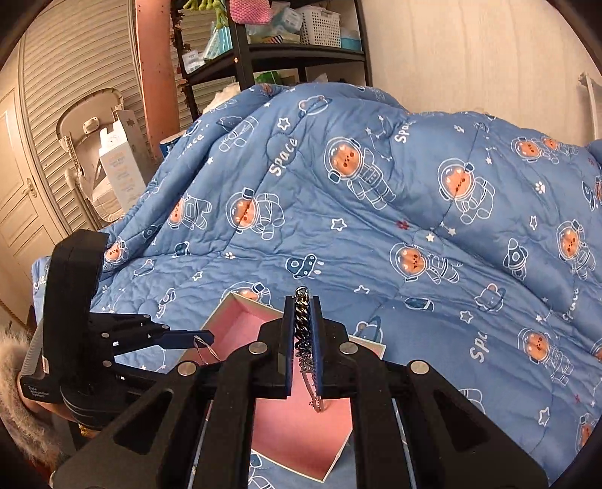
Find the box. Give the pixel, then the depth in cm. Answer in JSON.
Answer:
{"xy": [240, 316], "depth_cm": 30.7}

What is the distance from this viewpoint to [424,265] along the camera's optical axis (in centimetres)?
32.2

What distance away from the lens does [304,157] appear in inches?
14.67

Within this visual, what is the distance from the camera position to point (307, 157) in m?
0.372

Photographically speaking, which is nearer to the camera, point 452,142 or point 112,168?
point 452,142

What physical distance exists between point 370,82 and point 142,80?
1.083 m

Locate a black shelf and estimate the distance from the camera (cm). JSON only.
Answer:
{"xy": [301, 52], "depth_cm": 63.4}

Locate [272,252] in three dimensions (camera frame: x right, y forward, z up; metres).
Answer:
(-0.047, 0.401, -0.018)

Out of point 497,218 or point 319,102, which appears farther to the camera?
point 319,102

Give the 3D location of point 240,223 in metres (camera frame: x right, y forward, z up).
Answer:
(-0.106, 0.405, 0.034)

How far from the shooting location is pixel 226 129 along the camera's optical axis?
0.455 meters

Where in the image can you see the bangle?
[206,349]

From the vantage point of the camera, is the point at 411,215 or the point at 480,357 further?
the point at 411,215

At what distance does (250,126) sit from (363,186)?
22.3 centimetres

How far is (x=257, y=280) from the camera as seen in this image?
1.185ft

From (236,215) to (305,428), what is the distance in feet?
1.136

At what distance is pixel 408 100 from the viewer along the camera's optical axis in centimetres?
92.3

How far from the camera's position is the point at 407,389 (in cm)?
5.9

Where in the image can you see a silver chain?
(301,313)

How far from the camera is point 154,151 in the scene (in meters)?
0.682

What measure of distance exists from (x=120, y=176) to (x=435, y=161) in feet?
2.675
